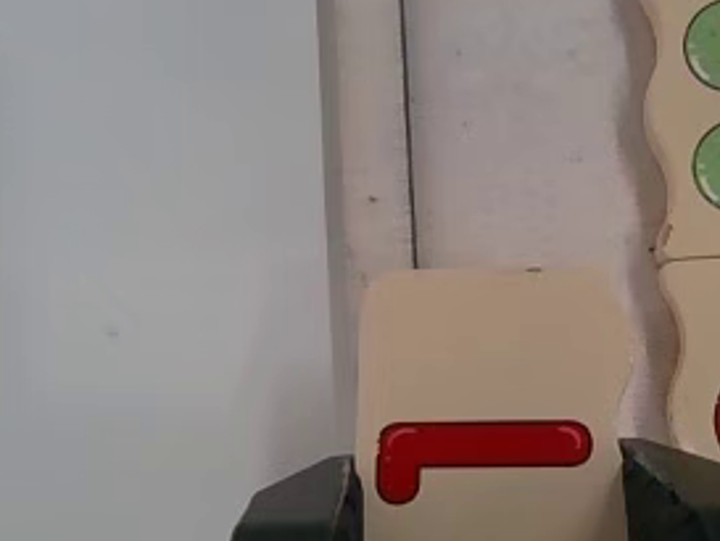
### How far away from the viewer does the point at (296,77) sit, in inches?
5.2

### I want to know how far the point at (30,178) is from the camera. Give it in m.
0.137

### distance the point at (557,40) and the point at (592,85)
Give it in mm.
7

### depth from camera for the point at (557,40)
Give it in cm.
12.7

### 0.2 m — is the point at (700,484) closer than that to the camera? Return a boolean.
True

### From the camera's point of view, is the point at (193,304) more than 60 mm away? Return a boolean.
True

